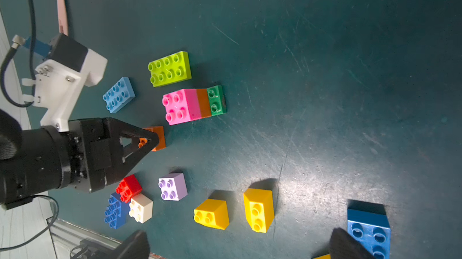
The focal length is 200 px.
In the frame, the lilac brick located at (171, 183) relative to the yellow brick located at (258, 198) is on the left.
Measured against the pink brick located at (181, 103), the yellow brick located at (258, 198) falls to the right in the image.
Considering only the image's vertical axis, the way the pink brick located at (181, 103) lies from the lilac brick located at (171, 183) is up.
